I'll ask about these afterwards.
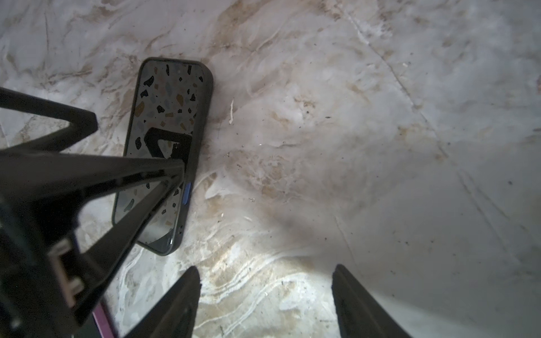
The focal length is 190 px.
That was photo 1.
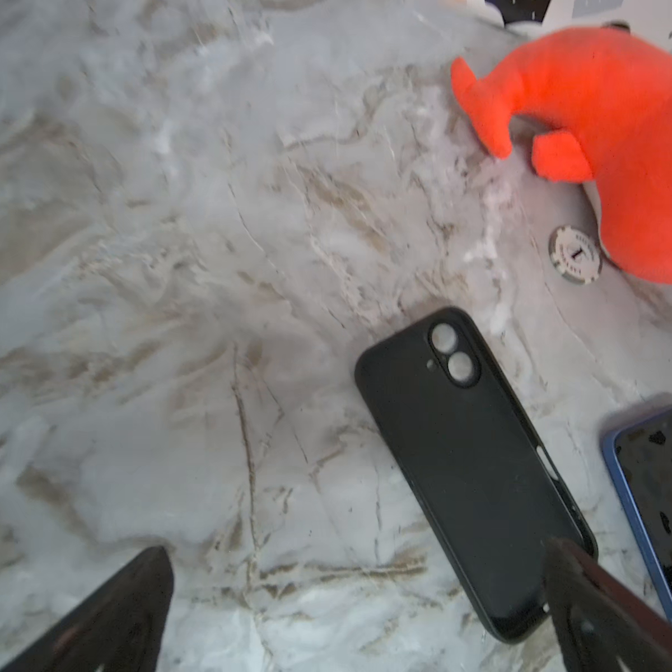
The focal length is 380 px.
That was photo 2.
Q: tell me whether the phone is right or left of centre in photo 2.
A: right
